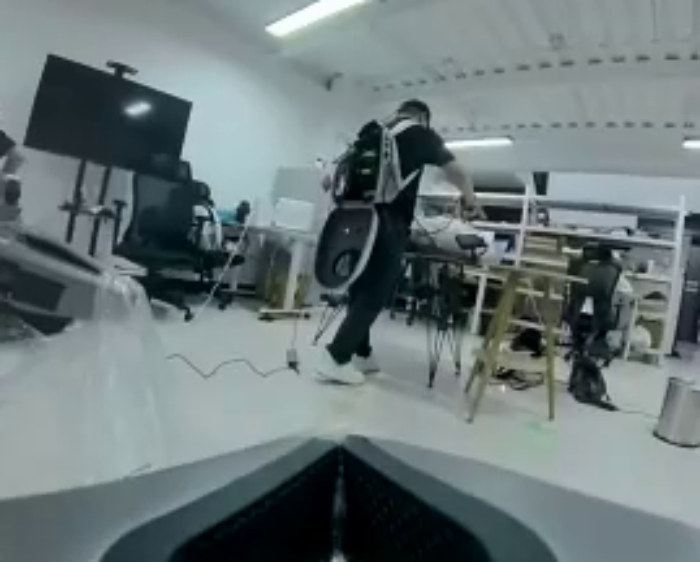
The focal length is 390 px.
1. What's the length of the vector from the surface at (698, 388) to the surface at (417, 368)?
158 cm
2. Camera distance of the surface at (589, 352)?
231 cm
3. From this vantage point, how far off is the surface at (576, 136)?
469 cm
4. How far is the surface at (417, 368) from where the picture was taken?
249 cm
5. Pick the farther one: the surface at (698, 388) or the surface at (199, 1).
the surface at (199, 1)
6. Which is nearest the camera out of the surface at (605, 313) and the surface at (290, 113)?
the surface at (605, 313)
